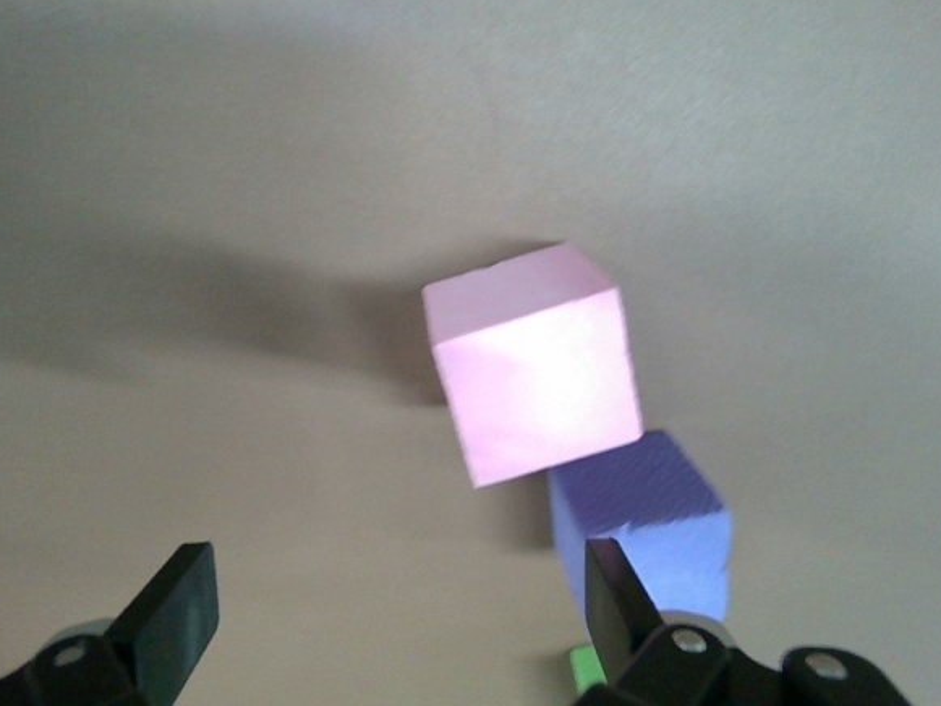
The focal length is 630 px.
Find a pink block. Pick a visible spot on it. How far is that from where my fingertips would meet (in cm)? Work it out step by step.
Where the fingertips would meet: pixel (403, 548), depth ≈ 16.4 cm
Pink block: pixel (528, 334), depth ≈ 19.9 cm
Forward = object depth − fingertip depth = 19.9 − 16.4 = 3.5 cm
Right of the fingertips ≈ 3.7 cm
Down from the fingertips ≈ -5.5 cm
Distance = √(forward² + right² + down²) = √(3.5² + 3.7² + (-5.5)²) = 7.5 cm
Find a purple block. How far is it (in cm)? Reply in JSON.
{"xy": [640, 494], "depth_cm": 25.7}
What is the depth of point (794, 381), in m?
0.285
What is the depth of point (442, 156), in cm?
23.3
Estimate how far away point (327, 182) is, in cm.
23.3
